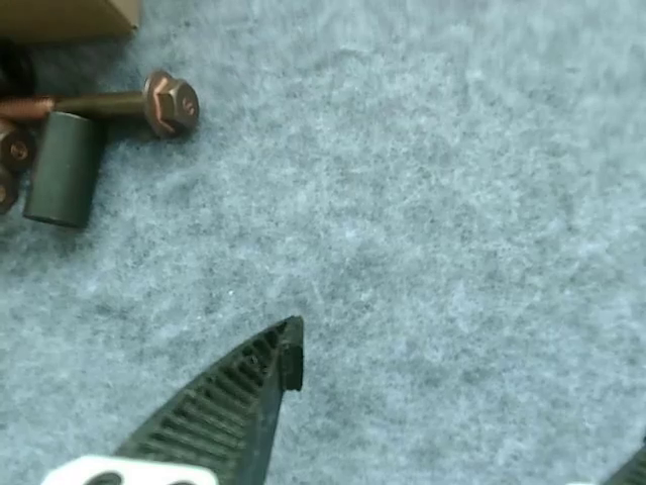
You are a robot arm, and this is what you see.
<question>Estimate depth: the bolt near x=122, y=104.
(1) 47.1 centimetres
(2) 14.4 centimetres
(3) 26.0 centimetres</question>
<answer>2</answer>
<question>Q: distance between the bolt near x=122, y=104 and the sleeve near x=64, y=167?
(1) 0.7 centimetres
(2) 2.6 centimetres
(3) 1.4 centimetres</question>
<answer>2</answer>
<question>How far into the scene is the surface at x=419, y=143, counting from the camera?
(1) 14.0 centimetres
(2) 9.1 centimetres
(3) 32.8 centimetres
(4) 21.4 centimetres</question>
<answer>1</answer>
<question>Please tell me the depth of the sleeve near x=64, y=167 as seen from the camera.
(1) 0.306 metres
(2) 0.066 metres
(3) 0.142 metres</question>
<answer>3</answer>
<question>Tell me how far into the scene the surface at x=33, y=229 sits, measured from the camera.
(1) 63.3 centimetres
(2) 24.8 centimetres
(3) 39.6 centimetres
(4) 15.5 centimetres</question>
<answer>4</answer>
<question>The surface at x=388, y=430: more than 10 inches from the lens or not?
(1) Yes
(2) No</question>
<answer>2</answer>
